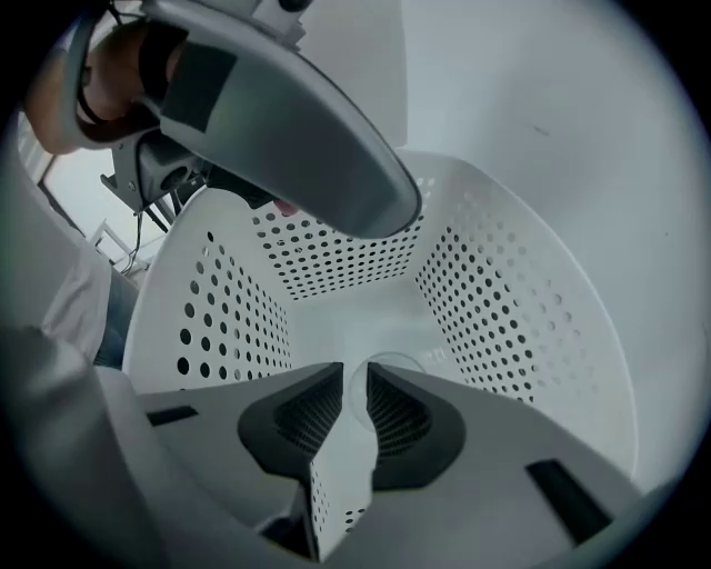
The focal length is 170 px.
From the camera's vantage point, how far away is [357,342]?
243 mm

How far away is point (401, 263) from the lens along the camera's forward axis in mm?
245

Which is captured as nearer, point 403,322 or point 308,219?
point 308,219

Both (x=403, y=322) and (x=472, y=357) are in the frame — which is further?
(x=403, y=322)

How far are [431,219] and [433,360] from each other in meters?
0.202

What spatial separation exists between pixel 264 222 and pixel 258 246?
2.9 cm

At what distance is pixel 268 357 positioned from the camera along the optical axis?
174 mm

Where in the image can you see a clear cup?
(391, 359)

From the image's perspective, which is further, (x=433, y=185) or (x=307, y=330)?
(x=307, y=330)

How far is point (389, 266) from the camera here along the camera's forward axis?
0.244 m

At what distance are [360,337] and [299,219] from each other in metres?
0.182

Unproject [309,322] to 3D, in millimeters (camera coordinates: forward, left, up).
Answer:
(251, 74, -61)

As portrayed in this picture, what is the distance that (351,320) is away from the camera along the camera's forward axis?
0.835 feet

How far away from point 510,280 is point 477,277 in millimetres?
39

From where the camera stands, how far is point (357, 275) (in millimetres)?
240

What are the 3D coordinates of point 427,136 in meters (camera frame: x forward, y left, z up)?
(0.312, -0.170, 0.358)

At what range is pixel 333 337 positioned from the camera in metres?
0.244

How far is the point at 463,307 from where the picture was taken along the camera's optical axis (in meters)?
0.183
